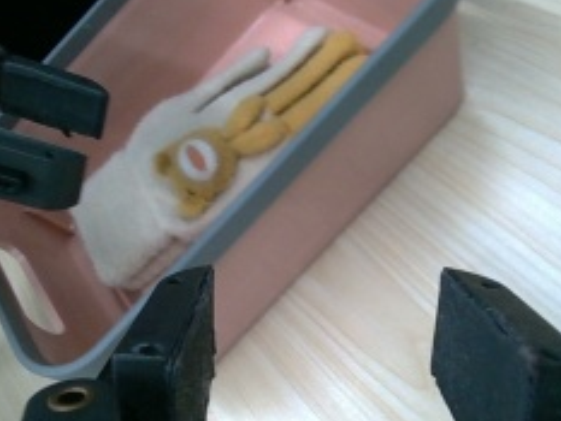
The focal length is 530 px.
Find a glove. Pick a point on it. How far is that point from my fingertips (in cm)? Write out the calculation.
Where the fingertips would meet: pixel (315, 297), depth ≈ 11.2 cm
Glove: pixel (208, 138), depth ≈ 28.2 cm
Ahead = object depth - fingertip depth = 28.2 - 11.2 = 17.0 cm
Right of the fingertips ≈ -4.4 cm
Down from the fingertips ≈ -7.6 cm
Distance = √(ahead² + right² + down²) = √(17.0² + (-4.4)² + (-7.6)²) = 19.1 cm
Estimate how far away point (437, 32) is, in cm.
22.8
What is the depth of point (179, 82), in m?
0.37
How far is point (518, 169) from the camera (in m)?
0.26
